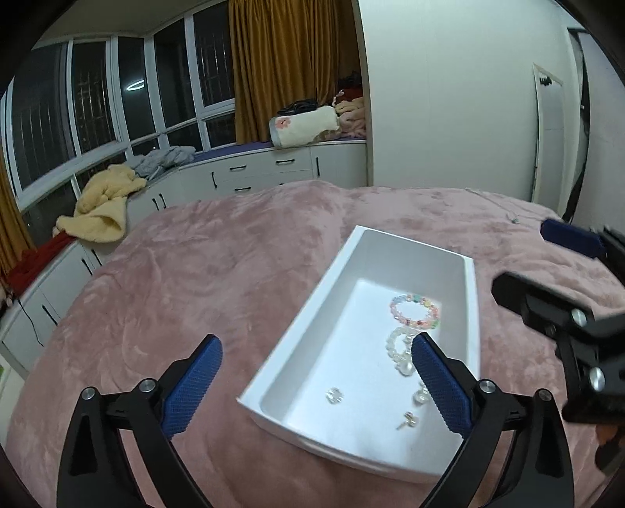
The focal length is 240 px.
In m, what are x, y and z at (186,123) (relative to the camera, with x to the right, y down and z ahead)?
(-1.315, -1.494, 1.857)

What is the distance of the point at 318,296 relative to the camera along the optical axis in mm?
245

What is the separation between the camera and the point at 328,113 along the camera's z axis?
129.5 cm

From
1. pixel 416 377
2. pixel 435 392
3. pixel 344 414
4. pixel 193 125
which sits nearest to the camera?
pixel 435 392

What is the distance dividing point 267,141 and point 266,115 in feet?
0.803

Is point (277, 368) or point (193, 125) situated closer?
point (277, 368)

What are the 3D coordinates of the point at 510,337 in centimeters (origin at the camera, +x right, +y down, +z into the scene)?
(31.8, 10.9, 28.4)

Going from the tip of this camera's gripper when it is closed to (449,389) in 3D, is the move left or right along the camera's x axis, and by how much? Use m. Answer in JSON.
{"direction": "right", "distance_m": 0.050}

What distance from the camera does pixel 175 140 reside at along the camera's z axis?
6.526ft

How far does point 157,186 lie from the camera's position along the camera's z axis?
136.3cm

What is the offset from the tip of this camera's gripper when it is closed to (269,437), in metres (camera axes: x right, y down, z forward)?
(-0.049, 0.145, 0.079)

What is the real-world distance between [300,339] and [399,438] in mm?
167

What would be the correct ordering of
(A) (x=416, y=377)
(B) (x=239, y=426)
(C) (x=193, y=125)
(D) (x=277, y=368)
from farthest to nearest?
(C) (x=193, y=125), (A) (x=416, y=377), (B) (x=239, y=426), (D) (x=277, y=368)

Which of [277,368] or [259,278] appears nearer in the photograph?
[277,368]

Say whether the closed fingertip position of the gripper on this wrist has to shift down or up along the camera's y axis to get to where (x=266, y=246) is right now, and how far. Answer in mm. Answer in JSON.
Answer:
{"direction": "up", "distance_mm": 78}

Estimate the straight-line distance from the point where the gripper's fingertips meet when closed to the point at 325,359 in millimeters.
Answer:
183

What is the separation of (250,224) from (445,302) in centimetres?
45.8

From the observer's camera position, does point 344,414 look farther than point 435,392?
Yes

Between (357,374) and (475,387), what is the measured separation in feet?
0.763

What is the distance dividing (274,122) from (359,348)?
1.547m

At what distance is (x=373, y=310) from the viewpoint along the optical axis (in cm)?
35.7

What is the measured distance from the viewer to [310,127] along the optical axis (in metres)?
1.322

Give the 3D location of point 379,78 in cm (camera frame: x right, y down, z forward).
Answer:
(31.3, -93.6, 86.8)

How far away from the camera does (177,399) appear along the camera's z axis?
0.063m

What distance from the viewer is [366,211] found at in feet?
1.961

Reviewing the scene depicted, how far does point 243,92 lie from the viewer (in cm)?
157.3

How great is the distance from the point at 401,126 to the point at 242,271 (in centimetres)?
111.4
